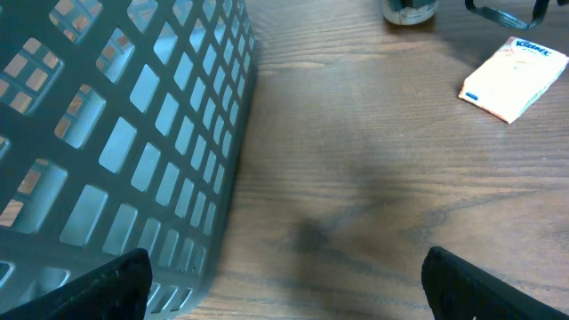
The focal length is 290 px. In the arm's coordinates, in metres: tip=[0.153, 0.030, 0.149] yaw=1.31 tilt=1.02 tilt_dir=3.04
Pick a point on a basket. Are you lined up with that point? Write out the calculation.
Basket: pixel (127, 76)
Spot straight below the gripper: (333, 304)
Gap right in the image ≈ -0.073 m
Gap up in the image ≈ 0.085 m
Image right, in the arm's axes = (cos(yaw), sin(yaw)) = (cos(1.31), sin(1.31)) = (0.258, 0.966)
Image up, in the arm's axes = (-sin(yaw), cos(yaw)) = (-0.966, 0.258)
Move = gap right × image right + gap up × image up = -0.073 × (0.258, 0.966) + 0.085 × (-0.966, 0.258) = (-0.101, -0.049) m
Target = tip + move = (0.153, 0.030) + (-0.101, -0.049) = (0.052, -0.019) m
Distance to move = √((-0.101)² + (-0.049)²) = 0.112 m
Lined up (within 0.02 m)? 0.112 ≥ 0.02, so no
